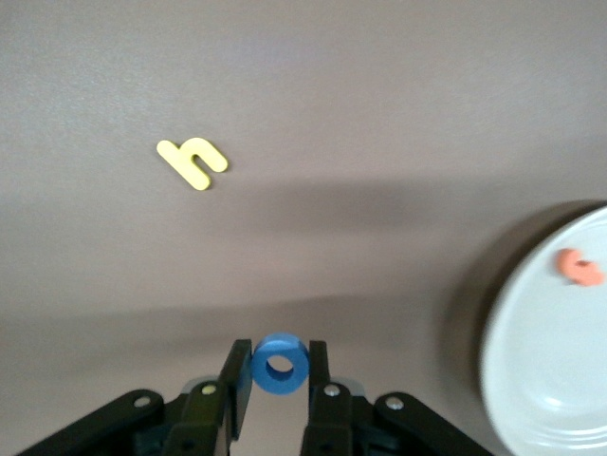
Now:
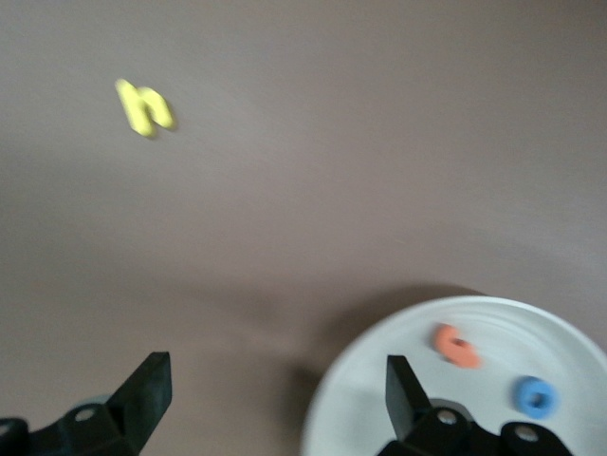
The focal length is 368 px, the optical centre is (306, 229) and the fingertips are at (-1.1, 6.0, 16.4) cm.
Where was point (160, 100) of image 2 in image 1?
[206, 146]
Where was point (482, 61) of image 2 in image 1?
out of view
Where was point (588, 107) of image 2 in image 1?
out of view
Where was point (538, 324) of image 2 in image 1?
out of view
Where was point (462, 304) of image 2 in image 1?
[588, 222]
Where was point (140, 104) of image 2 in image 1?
[189, 159]
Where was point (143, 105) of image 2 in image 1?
[191, 158]
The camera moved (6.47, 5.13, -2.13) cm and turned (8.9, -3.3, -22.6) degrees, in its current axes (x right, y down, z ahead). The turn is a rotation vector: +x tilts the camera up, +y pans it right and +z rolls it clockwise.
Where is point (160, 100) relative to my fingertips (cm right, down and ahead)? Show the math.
Match in image 1: (206, 146)
Lens distortion: small
Corrected for the turn = (206, 146) rotated by (-8.9, 3.3, 22.6) degrees = (257, 177)
Parallax in x = 257 − 160 = 97 px
Pixels from centre = 257 − 306 = -49 px
Depth = (focal length × move right − pixels from centre × move ahead) / parallax = (368 × 6.47 − (-49) × (-2.13)) / 97 = (2380.96 − 104.37) / 97 = 2276.59 / 97 = 23.5 cm
Right of the camera = (x − centre x) × depth / focal length = (160 − 306) × 23.5 / 368 = -9.3 cm
Down from the camera = (y − centre y) × depth / focal length = (100 − 229) × 23.5 / 368 = -8.2 cm
From the fingertips = (right, down, depth) − fingertips = (-9.3, -8.2, 23.5) − (-1.1, 6.0, 16.4) = (-8.2, -14.2, 7.1) cm
Between the fingers? no
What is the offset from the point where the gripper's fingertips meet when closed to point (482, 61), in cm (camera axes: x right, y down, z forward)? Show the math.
Match in image 1: out of view, so can't triangulate
Depth ≈ 23.2 cm
Right of the camera ≈ 11.2 cm
Down from the camera ≈ -10.7 cm
From the fingertips = (right, down, depth) − fingertips = (11.2, -10.7, 23.2) − (-1.1, 6.0, 16.4) = (12.3, -16.7, 6.8) cm
Between the fingers? no
